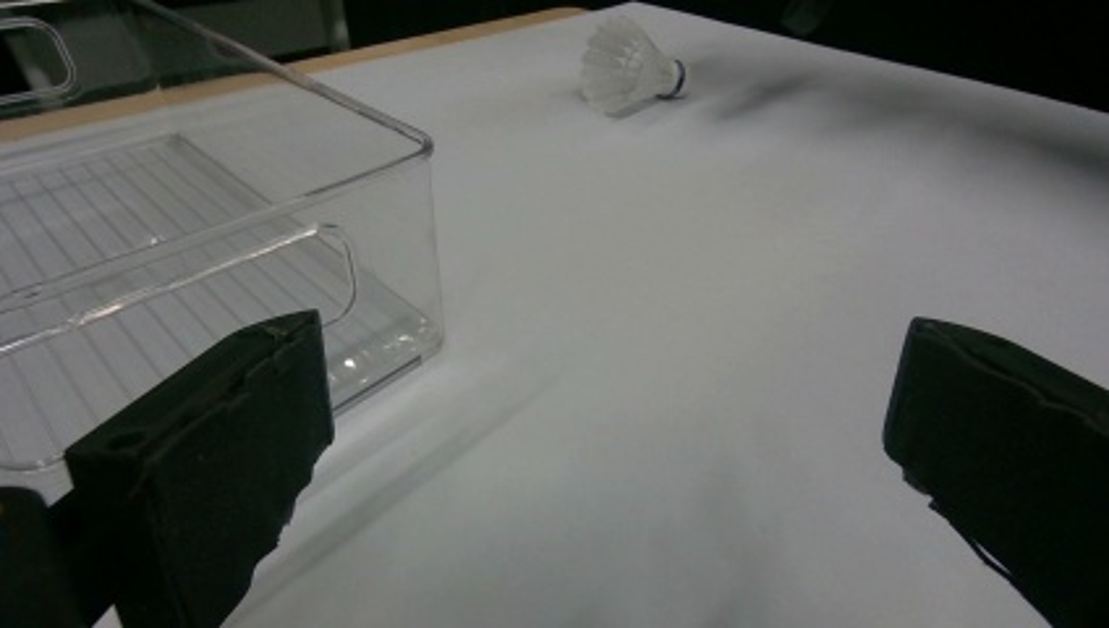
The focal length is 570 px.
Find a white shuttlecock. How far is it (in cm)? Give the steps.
Location: (629, 74)
Opposite edges: (596, 109), (653, 45)
Apparent size = √((653 - 596)² + (109 - 45)²) = 86 px
Physical size ≈ 5.6 cm
Depth = focal length × physical size / apparent size = 570 × 5.6 / 86 = 37.1 cm
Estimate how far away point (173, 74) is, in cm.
29.5
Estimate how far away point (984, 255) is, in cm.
28.2
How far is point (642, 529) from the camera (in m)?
0.160
